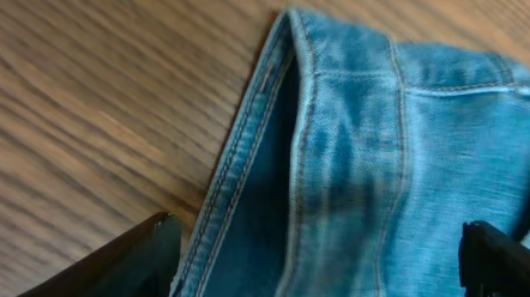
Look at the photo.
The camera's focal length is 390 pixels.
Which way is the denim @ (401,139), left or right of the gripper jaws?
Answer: right
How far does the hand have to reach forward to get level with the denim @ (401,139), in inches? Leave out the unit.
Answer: 1.5
